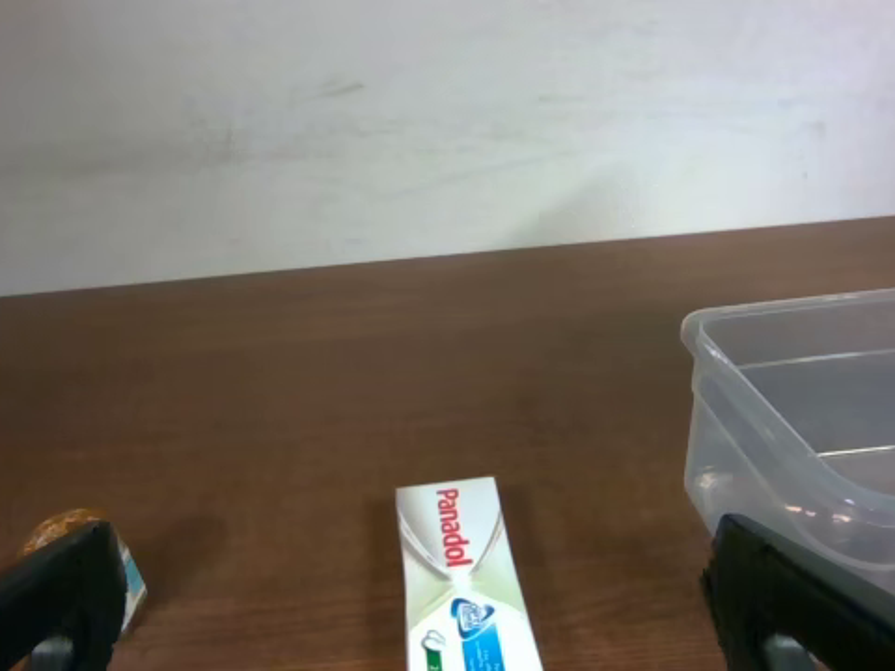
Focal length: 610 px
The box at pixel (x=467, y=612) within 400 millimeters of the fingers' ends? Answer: Yep.
